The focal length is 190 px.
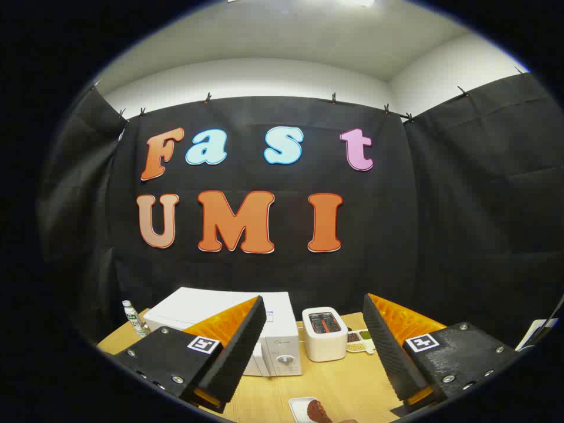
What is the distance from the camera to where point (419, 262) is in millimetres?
757

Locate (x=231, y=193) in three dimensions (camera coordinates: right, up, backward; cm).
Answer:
(-21.6, 8.7, -79.3)

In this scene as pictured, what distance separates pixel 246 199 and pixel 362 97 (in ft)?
3.643

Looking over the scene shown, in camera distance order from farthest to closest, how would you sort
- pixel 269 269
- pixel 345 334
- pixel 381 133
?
pixel 381 133 → pixel 269 269 → pixel 345 334

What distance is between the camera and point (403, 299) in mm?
756

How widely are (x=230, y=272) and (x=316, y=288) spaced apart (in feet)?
1.244

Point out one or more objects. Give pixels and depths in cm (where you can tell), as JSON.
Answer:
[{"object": "toaster", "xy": [325, 332], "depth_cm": 40.3}, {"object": "bottle", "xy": [133, 318]}, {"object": "wooden table", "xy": [342, 381]}, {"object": "small snack tray", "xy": [359, 341], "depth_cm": 47.1}]

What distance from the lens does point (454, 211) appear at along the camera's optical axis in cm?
61.0

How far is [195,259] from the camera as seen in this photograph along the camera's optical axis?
30.14 inches

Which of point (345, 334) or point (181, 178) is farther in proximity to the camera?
point (181, 178)

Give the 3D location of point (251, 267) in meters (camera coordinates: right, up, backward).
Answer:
(-0.132, -0.265, -0.768)

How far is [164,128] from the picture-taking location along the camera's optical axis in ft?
2.690

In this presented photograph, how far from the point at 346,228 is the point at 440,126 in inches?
32.57

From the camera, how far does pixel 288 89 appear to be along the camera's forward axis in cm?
98.1

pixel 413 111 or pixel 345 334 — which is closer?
pixel 345 334

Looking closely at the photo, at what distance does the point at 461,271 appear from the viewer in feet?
1.737

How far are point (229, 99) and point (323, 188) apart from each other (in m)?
0.757

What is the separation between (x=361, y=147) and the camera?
0.841 metres
